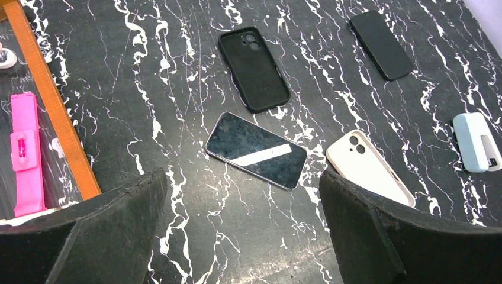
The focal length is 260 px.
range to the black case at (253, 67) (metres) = 0.428
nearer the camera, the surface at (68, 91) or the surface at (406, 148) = surface at (68, 91)
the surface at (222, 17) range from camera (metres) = 0.451
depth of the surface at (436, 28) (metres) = 0.536
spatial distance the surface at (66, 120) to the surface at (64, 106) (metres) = 0.043
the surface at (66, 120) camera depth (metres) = 0.332
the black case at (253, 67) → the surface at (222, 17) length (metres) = 0.114
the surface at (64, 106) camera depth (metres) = 0.360
